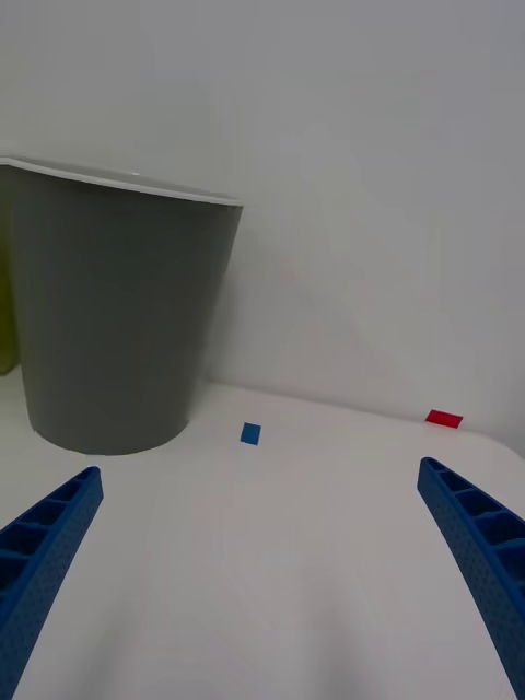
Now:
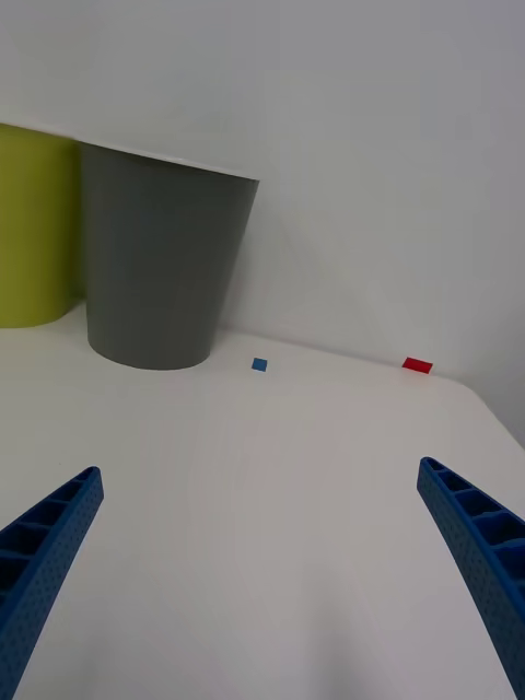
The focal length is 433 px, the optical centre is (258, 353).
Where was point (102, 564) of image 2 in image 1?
out of view
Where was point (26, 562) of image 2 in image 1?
on the gripper
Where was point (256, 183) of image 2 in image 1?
[239, 209]
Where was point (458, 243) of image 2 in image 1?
[495, 273]
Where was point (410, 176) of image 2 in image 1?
[435, 193]
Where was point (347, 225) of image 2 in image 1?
[356, 255]
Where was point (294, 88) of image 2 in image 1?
[287, 85]
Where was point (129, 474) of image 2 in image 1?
[39, 677]
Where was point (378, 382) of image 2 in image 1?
[400, 447]
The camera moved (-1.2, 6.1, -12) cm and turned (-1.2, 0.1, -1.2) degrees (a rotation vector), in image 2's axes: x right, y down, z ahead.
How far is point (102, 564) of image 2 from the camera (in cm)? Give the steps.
In image 1: out of view, so can't triangulate
Depth ≈ 25.7 cm
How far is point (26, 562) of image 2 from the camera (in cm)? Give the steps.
In image 1: it moves with the camera, so can't triangulate
Depth ≈ 10.3 cm
